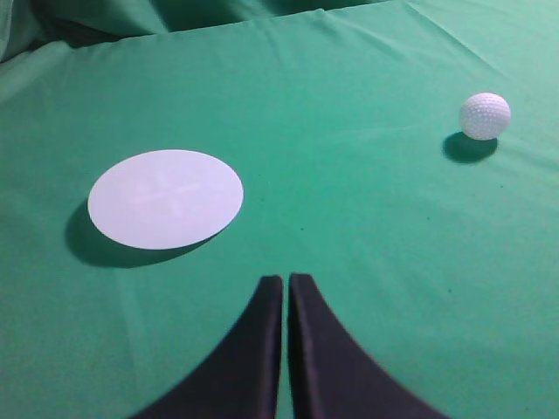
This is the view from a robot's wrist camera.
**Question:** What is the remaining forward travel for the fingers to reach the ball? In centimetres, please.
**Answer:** 25.5cm

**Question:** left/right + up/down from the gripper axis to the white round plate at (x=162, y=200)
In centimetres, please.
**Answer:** left 9.7cm; down 5.4cm

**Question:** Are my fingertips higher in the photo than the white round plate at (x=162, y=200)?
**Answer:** no

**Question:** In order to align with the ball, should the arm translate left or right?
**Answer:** right

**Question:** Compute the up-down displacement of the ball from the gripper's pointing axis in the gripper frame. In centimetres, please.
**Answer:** up 0.8cm

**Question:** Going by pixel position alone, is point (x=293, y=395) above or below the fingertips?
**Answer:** below

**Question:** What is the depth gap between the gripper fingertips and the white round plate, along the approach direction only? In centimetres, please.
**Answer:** 21.6cm

